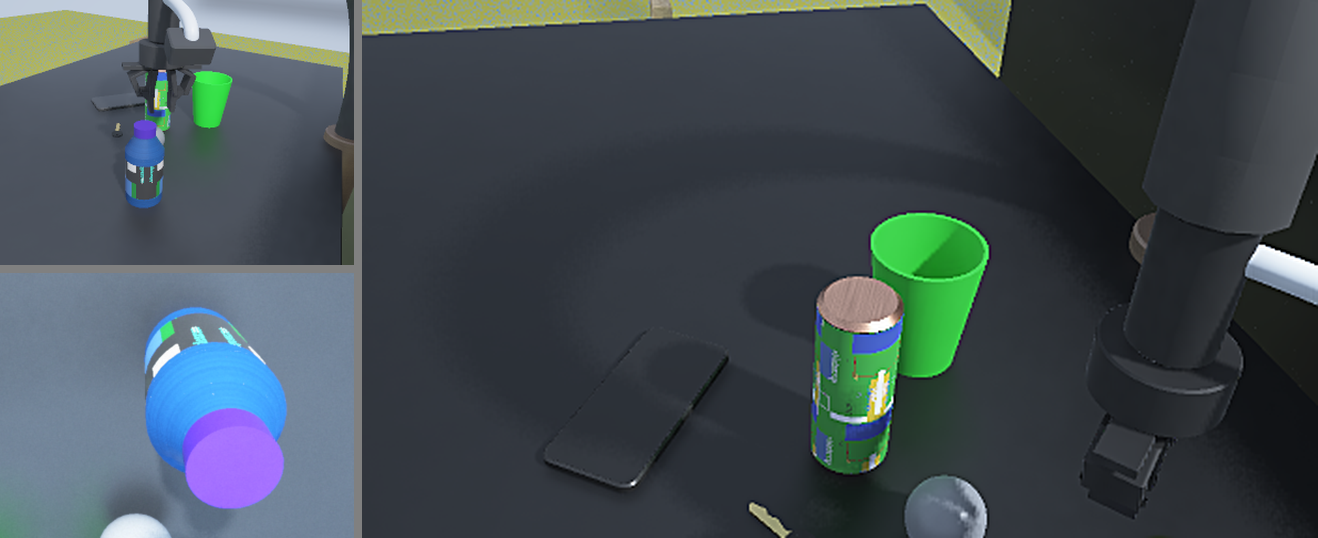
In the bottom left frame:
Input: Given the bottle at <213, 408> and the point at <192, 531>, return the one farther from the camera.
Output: That would be the point at <192, 531>.
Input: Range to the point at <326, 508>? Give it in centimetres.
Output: Estimated at 28.8 cm.
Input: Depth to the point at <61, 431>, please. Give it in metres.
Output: The depth is 0.250 m.
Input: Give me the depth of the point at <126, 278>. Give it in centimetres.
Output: Approximately 21.7 cm.
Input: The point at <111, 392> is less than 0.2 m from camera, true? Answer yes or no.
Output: No.
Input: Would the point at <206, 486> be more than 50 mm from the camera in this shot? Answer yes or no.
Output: Yes.
